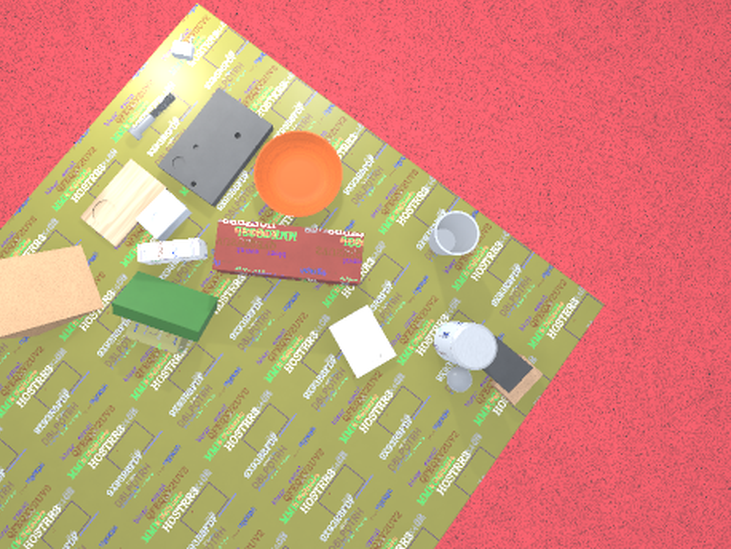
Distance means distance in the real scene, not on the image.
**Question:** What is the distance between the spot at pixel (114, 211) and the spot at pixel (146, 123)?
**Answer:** 0.16 m

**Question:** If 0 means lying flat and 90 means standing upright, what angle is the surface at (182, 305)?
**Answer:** 45 deg

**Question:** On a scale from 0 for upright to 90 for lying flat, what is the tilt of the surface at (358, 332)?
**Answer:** 90 deg

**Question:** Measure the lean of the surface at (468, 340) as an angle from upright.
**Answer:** 90 deg

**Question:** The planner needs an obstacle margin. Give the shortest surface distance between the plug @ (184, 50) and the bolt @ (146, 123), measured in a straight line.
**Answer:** 0.07 m

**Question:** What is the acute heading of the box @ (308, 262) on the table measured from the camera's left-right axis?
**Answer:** 5 deg

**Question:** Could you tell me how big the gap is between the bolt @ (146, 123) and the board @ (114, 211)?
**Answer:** 0.03 m

